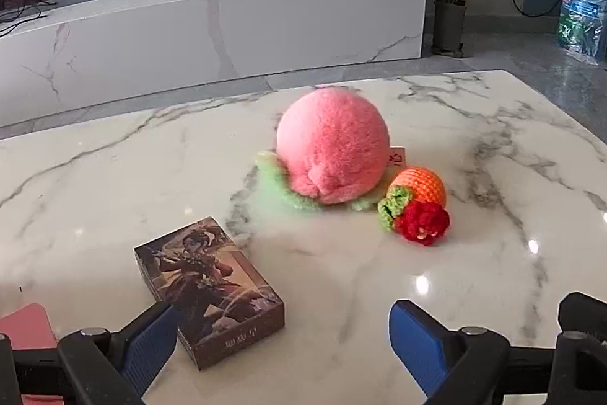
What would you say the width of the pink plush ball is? Approximately 3 inches
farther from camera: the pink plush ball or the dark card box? The pink plush ball
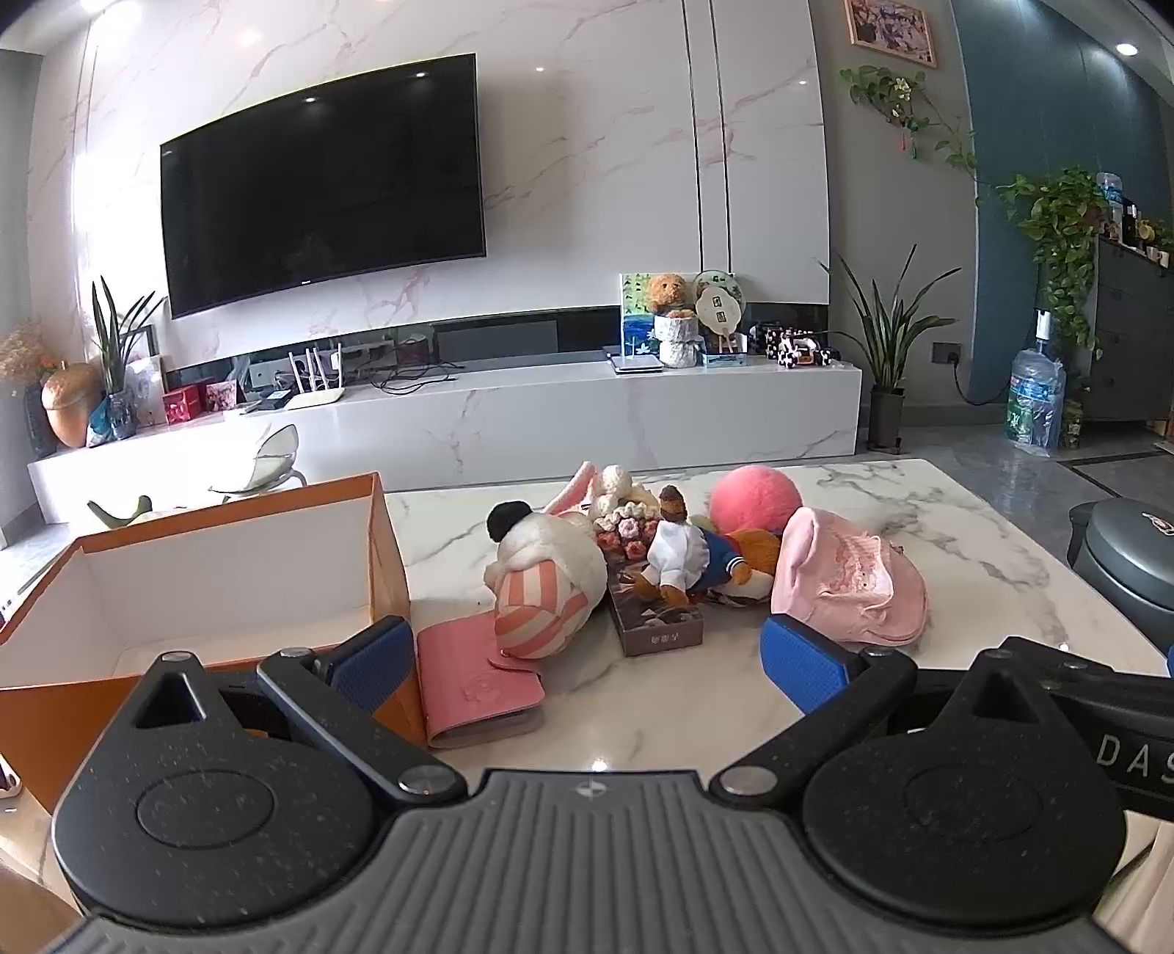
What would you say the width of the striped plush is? Approximately 2 inches
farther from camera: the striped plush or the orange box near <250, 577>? The orange box
